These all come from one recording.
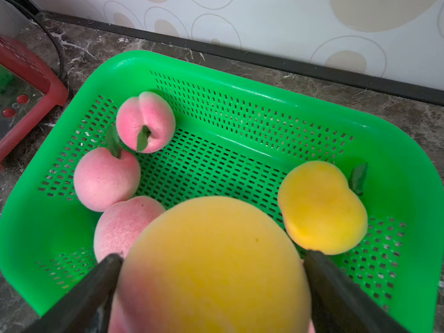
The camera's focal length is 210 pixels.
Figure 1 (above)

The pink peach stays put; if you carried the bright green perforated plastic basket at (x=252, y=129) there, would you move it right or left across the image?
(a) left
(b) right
a
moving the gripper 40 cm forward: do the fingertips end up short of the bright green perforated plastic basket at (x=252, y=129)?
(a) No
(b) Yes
a
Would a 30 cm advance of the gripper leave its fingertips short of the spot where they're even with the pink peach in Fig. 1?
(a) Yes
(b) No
b
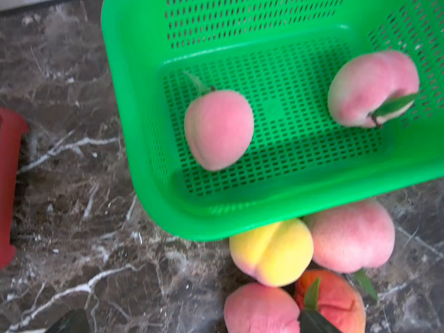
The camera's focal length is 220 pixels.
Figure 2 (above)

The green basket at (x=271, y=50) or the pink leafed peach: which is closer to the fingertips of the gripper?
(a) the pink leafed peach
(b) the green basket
a
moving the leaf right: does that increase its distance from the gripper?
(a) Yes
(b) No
a
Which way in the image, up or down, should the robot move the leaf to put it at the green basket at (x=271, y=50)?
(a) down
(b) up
b
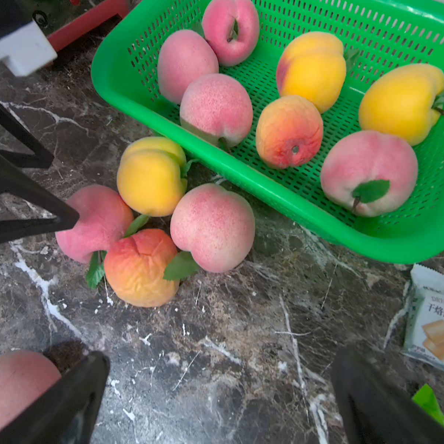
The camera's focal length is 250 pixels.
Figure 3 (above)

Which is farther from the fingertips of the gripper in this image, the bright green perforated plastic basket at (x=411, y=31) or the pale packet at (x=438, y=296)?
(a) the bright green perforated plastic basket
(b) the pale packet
a
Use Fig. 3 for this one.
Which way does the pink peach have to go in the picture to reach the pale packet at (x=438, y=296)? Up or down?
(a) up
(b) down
b
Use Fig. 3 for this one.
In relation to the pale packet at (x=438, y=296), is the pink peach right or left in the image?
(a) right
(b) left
b
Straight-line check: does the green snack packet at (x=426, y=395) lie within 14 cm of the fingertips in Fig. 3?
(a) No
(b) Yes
a
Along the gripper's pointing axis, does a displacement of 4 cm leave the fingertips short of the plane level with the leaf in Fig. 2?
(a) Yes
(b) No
a
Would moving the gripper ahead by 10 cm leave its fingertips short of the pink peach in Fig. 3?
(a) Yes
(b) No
a
